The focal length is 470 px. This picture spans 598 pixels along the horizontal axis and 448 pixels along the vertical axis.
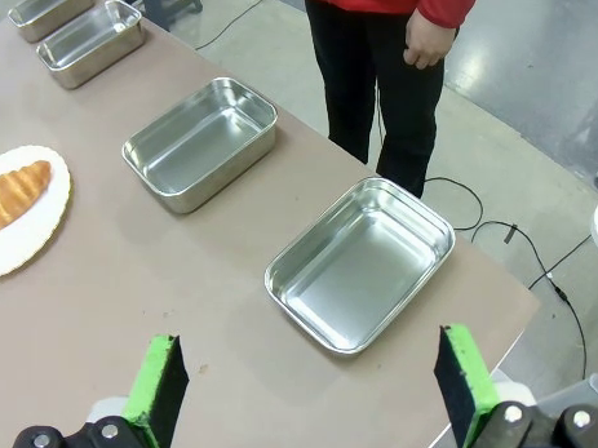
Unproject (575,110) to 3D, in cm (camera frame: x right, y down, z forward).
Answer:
(124.0, -50.0, 179.5)

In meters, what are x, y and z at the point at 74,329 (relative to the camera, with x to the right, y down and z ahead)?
(-0.263, 0.126, 0.496)

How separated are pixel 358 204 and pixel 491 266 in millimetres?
172

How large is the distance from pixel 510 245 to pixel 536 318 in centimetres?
27.1

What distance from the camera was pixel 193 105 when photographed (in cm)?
60.9

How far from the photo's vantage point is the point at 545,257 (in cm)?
144.6

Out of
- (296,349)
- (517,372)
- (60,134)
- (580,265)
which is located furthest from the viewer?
(580,265)

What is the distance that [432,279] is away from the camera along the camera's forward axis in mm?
508

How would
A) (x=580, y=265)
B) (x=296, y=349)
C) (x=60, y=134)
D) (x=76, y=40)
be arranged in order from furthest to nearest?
(x=580, y=265), (x=76, y=40), (x=60, y=134), (x=296, y=349)

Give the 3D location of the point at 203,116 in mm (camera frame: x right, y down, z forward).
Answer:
(-133, -149, 630)

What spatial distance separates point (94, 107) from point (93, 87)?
0.184ft

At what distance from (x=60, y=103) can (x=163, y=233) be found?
0.350 meters

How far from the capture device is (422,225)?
19.96 inches

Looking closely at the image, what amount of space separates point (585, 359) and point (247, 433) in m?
1.271

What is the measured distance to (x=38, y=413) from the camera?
1.455 ft

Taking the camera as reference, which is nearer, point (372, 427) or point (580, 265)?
point (372, 427)

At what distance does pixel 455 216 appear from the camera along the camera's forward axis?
5.120ft

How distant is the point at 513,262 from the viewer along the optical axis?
1.448 m

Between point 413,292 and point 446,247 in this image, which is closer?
point 413,292

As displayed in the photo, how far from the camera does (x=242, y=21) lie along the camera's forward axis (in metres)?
2.239

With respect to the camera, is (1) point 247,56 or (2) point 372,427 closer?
(2) point 372,427

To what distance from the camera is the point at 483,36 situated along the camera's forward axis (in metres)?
2.073

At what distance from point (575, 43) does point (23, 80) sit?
8.083ft
